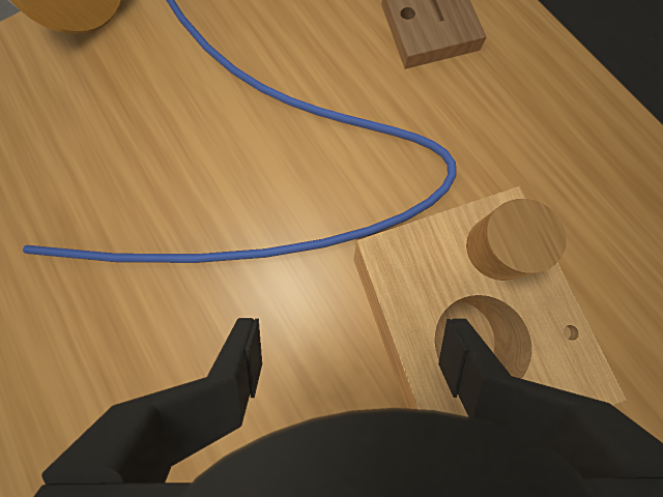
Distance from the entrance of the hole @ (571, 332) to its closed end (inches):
0.2 in
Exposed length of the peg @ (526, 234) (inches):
1.0 in
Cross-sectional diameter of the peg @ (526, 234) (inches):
1.3 in
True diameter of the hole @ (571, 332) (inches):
0.3 in
